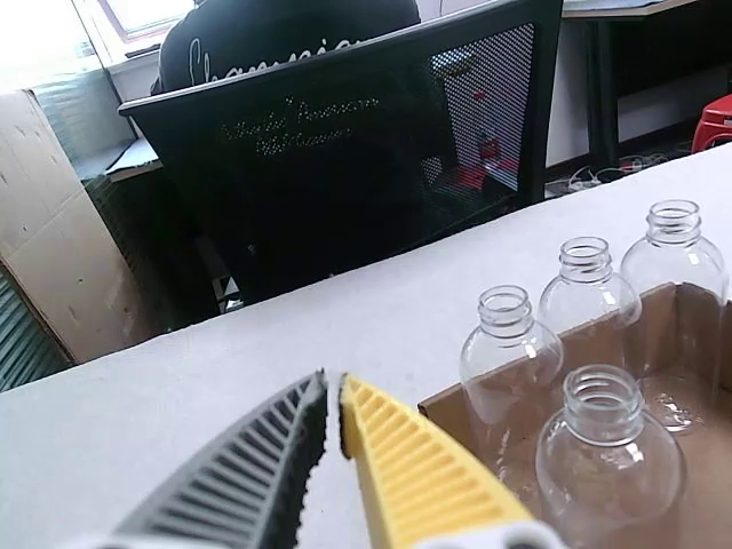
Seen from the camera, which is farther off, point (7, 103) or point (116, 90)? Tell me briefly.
Of point (7, 103) and point (116, 90), the more remote from the camera is point (116, 90).

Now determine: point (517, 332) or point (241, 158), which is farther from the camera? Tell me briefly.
Given point (517, 332) and point (241, 158), the farther one from the lens is point (241, 158).

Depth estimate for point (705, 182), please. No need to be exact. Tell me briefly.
Measured from the camera, point (705, 182) is 47 cm away.

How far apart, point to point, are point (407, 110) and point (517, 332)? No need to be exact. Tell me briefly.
The straight-line distance between point (407, 110) and point (517, 332) is 49 cm.

